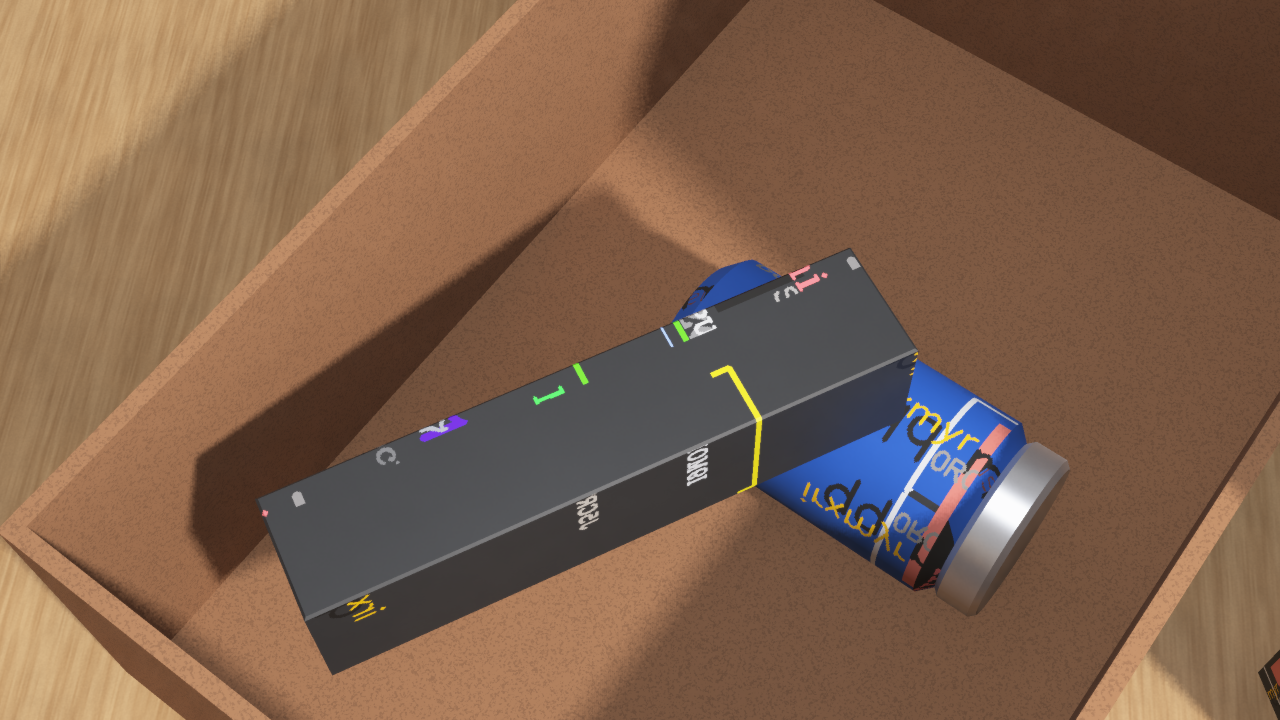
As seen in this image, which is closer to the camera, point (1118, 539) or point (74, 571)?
point (74, 571)

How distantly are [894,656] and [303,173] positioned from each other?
11.23 inches

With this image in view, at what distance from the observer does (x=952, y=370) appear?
600 mm

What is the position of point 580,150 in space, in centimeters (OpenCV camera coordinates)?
(-2.2, -7.6, 62.2)

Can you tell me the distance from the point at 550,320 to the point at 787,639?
0.473 ft

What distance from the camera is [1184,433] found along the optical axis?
0.587 m

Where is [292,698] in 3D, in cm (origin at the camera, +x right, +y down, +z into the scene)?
(-11.2, 10.9, 55.0)

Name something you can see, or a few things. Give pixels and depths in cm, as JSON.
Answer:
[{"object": "box", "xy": [588, 458], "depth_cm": 46.9}]

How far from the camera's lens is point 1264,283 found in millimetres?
614

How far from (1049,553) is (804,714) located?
99 mm

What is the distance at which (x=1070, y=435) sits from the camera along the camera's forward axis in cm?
58.7

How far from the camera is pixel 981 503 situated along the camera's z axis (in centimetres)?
51.4

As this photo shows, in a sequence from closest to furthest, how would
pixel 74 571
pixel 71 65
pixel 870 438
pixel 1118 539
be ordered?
pixel 74 571
pixel 870 438
pixel 1118 539
pixel 71 65

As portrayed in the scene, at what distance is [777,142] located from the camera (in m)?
0.648

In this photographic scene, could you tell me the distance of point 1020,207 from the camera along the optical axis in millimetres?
632

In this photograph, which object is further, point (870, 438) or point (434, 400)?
point (434, 400)

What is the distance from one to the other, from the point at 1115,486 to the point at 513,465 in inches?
8.83

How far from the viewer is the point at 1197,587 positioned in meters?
0.564
